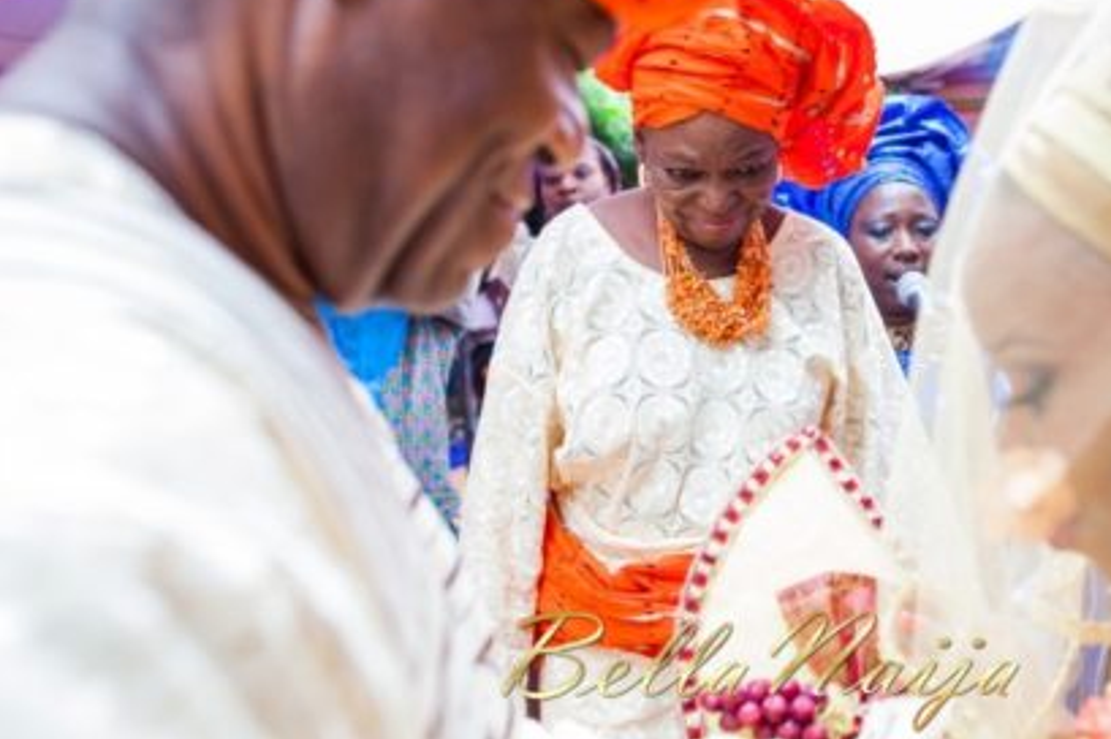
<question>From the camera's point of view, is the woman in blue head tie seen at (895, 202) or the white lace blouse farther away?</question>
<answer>woman in blue head tie</answer>
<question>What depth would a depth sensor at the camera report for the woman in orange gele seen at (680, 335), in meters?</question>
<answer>2.89</answer>
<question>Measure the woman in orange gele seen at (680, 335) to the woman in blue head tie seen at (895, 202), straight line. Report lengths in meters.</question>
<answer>0.91</answer>
